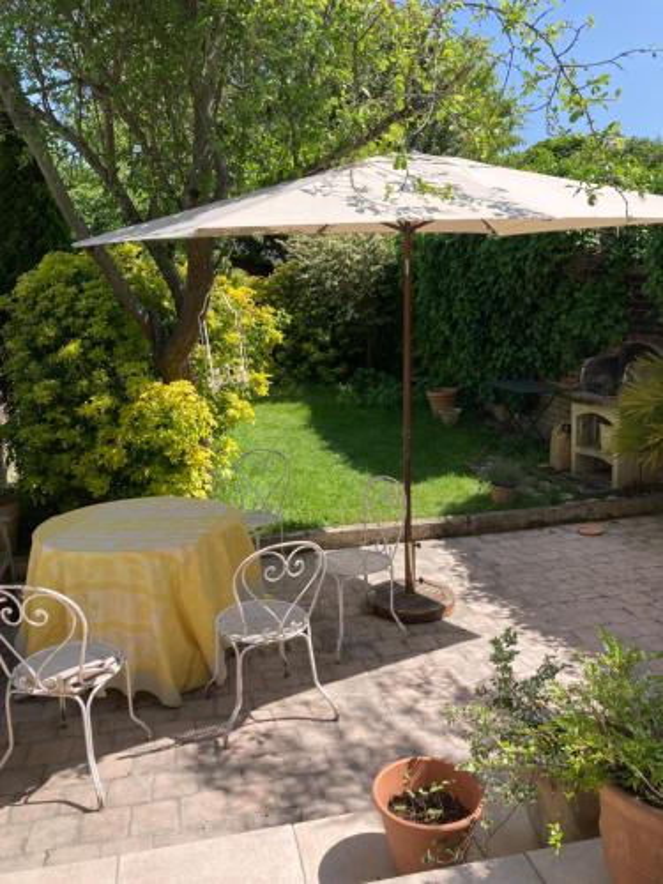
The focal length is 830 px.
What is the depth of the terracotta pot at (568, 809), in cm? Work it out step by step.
Edges: (528, 809), (599, 809)
True size ~ 23.7 cm
Apparent size = 599 - 528 = 71 px
Depth = focal length * true size / apparent size = 830 * 23.7 / 71 = 277.1 cm
